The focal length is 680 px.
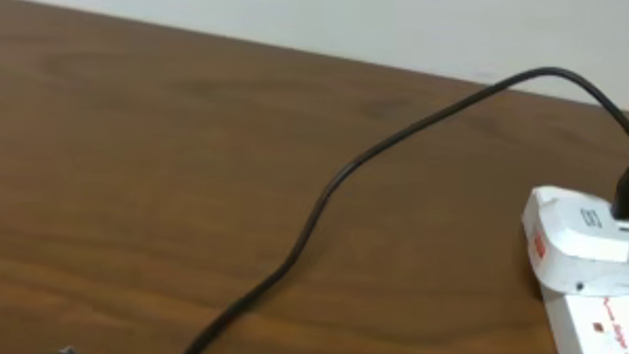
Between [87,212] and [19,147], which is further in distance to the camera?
[19,147]

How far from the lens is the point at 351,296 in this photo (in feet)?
1.156

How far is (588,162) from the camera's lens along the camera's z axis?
19.46 inches

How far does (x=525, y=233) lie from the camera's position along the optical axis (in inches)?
16.07

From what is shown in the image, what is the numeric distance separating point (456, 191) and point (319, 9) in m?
0.229

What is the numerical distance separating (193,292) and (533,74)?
0.370m

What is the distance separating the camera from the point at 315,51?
2.003ft

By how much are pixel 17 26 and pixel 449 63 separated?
35.9 cm

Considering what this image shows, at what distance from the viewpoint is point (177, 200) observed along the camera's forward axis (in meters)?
0.410

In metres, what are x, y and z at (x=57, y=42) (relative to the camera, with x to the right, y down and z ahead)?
(-0.198, -0.106, 0.571)

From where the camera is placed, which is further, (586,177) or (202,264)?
(586,177)

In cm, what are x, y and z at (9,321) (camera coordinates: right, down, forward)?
(-13.2, 6.3, 32.3)

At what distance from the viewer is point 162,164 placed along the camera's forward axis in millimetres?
439

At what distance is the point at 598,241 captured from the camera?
321mm

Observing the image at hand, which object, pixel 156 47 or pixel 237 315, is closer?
pixel 237 315

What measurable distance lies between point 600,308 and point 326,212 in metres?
0.168

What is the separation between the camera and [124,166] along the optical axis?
1.421 ft
